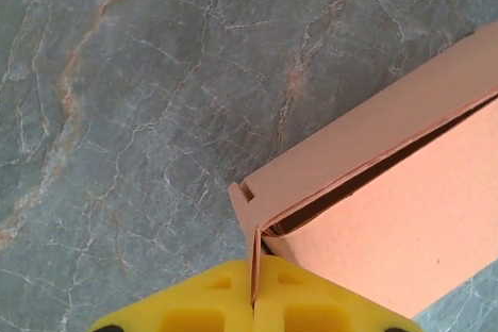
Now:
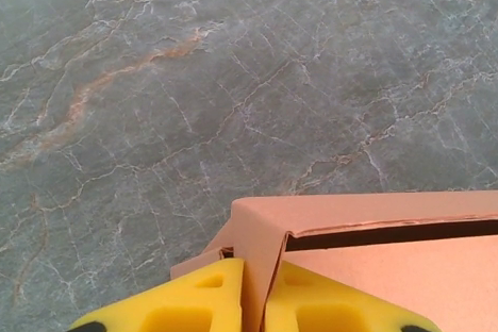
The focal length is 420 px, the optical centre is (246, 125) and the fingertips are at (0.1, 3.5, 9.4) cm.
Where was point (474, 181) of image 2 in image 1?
out of view
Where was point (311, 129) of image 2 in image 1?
out of view
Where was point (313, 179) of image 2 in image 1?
[314, 43]
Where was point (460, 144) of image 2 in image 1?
out of view
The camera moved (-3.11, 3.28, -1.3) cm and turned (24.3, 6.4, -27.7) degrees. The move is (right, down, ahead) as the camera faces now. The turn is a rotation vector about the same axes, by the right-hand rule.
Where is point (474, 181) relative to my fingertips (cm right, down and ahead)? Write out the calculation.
Same point in image 1: out of view, so can't triangulate
Estimated depth ≈ 25.5 cm
Right of the camera = (x − centre x) × depth / focal length = (474 − 246) × 25.5 / 420 = 13.8 cm
Down from the camera = (y − centre y) × depth / focal length = (181 − 125) × 25.5 / 420 = 3.4 cm
From the fingertips = (right, down, depth) − fingertips = (13.8, 3.4, 25.5) − (0.1, 3.5, 9.4) = (13.7, -0.1, 16.1) cm
Between the fingers? no
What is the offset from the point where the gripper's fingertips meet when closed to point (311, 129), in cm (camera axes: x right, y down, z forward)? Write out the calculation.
Same point in image 1: out of view, so can't triangulate
Estimated depth ≈ 23.7 cm
Right of the camera = (x − centre x) × depth / focal length = (311 − 246) × 23.7 / 420 = 3.7 cm
Down from the camera = (y − centre y) × depth / focal length = (129 − 125) × 23.7 / 420 = 0.2 cm
From the fingertips = (right, down, depth) − fingertips = (3.7, 0.2, 23.7) − (0.1, 3.5, 9.4) = (3.6, -3.3, 14.3) cm
Between the fingers? no
